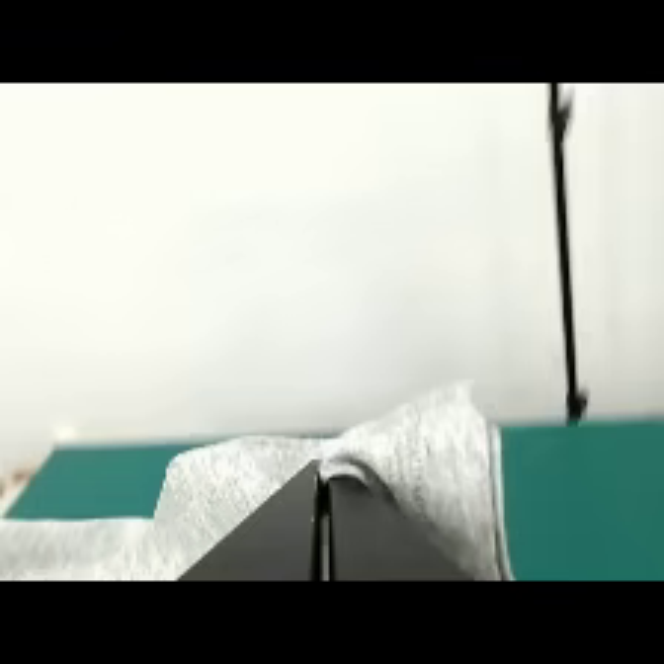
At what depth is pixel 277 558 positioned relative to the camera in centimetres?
13.6

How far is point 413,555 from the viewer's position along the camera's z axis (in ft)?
0.443

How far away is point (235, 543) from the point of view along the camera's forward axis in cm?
14.3

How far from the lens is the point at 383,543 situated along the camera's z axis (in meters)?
0.142
